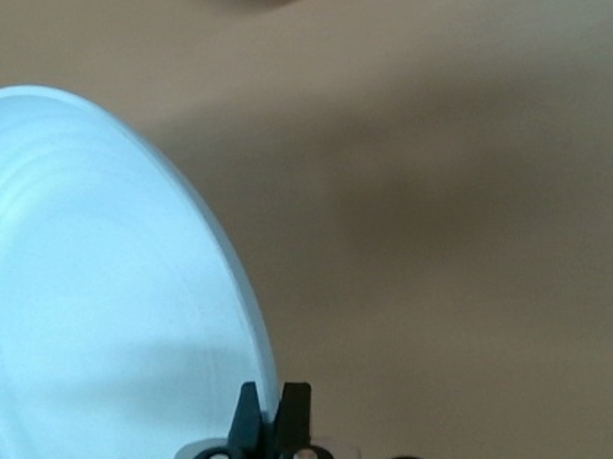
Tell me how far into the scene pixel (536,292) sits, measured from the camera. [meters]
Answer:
The depth is 0.350 m.
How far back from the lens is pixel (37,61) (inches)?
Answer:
It's 17.0 in away.
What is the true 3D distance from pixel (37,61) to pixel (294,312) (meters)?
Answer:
approx 0.276 m
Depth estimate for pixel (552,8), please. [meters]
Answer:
It's roughly 0.300 m from the lens.
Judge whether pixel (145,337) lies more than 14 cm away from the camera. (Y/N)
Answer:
Y
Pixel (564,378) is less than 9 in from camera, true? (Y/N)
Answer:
N
